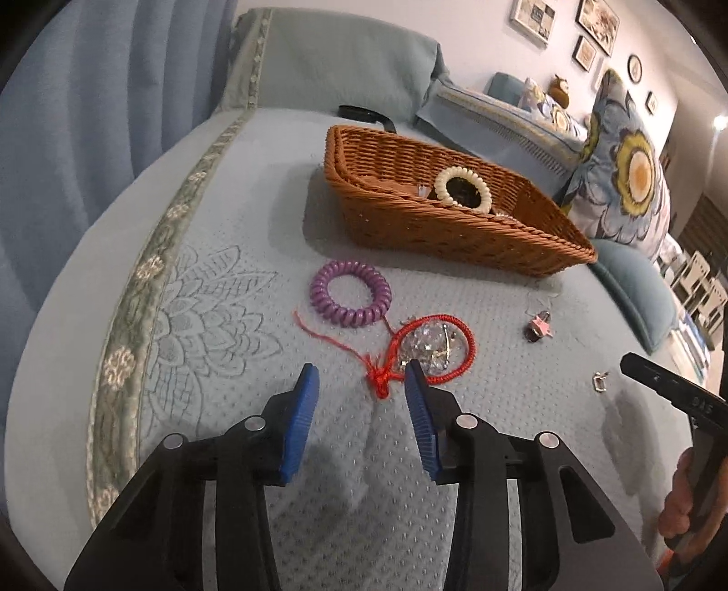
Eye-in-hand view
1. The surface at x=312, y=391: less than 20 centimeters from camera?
Yes.
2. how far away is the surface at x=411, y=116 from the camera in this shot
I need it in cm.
Estimated at 91 centimeters.
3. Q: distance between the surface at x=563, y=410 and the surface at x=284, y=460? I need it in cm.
Roughly 19 centimeters.
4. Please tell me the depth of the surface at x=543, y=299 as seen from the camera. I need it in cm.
24 centimeters or so.
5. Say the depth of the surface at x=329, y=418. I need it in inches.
The surface at x=329, y=418 sits about 5 inches away.
